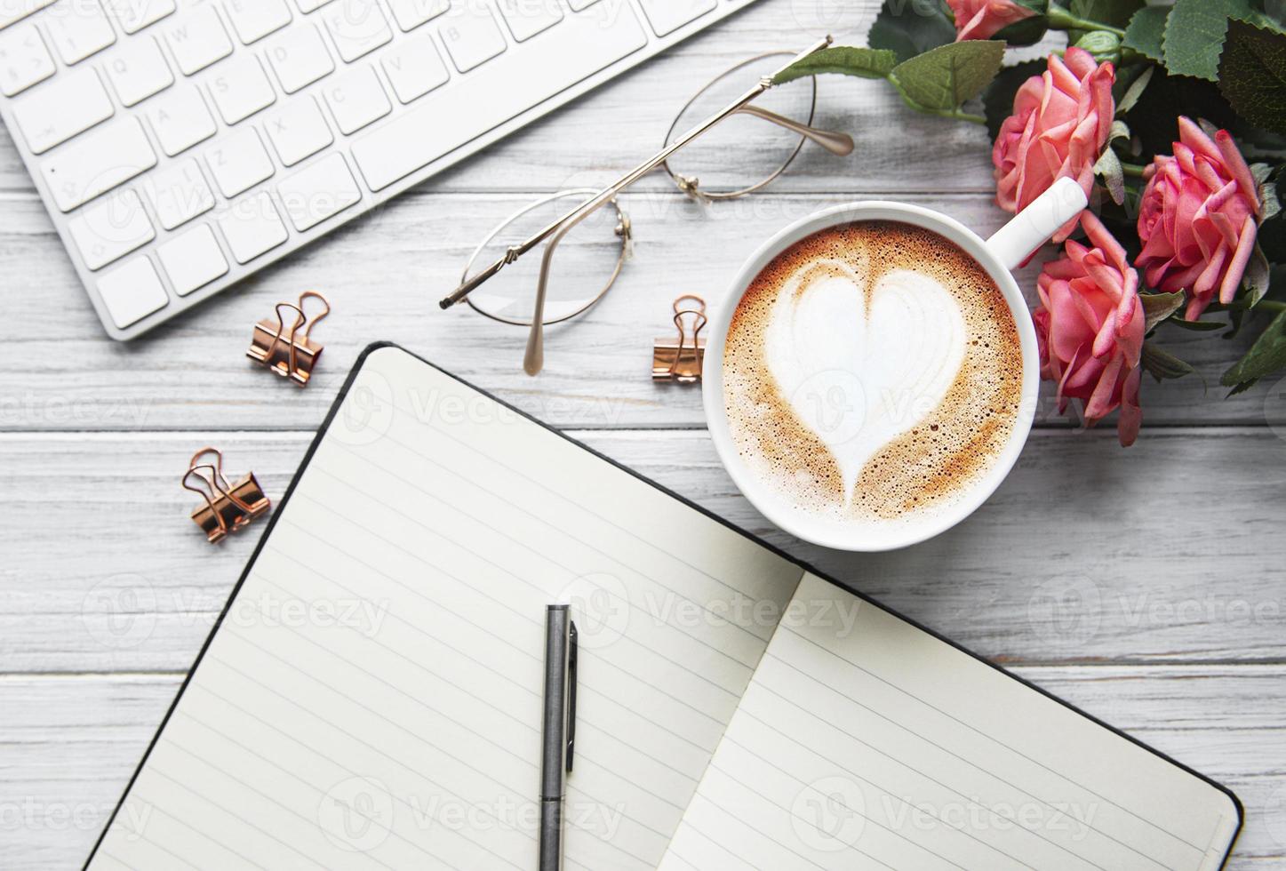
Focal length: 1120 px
Please report the distance between the lens and the point at (885,629). Use metres. Round it.
=> It's roughly 0.30 metres from the lens.
What's the spatial distance between the rose gold binder clip at (221,496) and the keyboard key at (98,163)? Use metres. Round it.
=> They're about 0.10 metres apart.
what depth is the white ceramic coffee cup at
Use metres. Round it.
=> Estimated at 0.28 metres.
